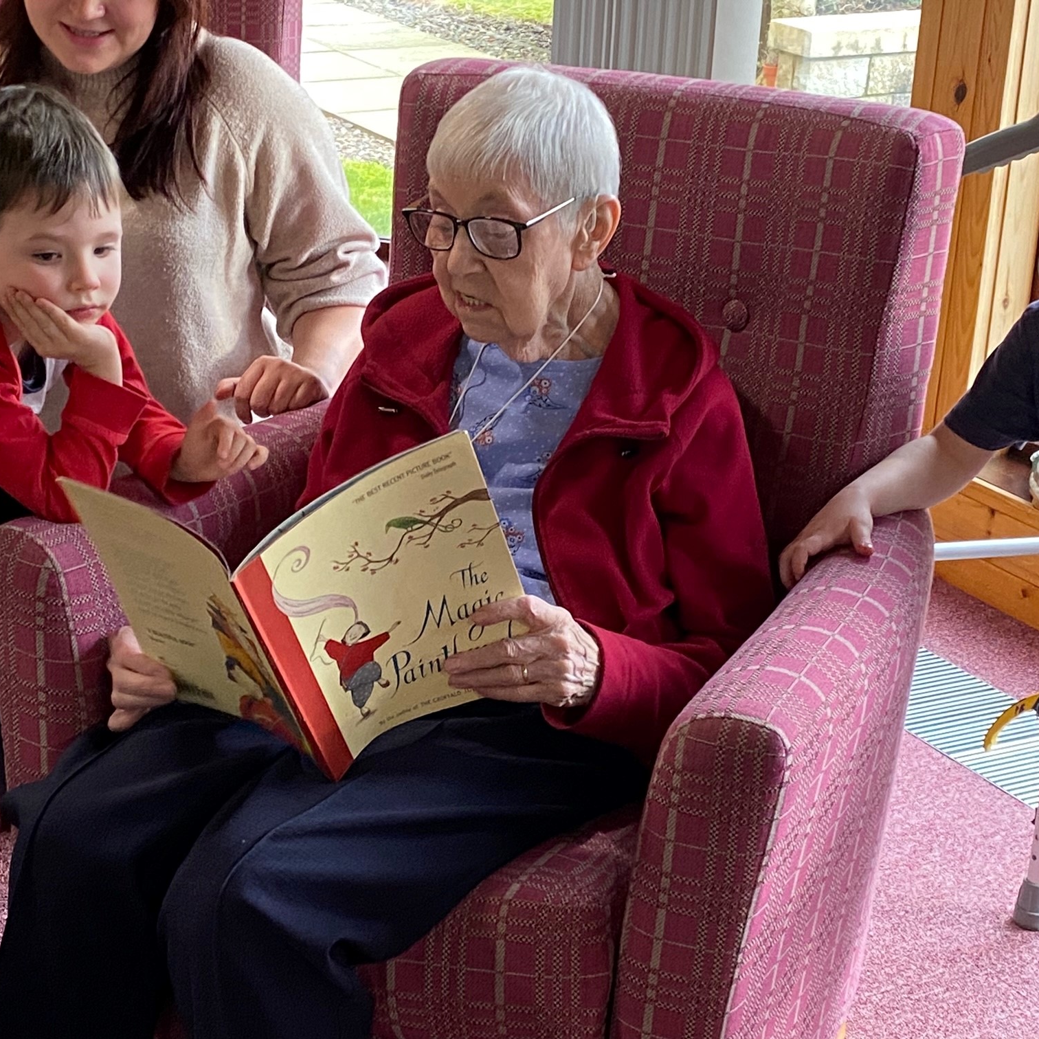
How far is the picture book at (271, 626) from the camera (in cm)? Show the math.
Opposite edges: (114, 591), (523, 591)
True size ≈ 31.0 cm
Size in pixels = 523 − 114 = 409 px
Focal length ≈ 3140 px
Distance = focal length × true size / size in pixels = 3140 × 31.0 / 409 = 238.0 cm
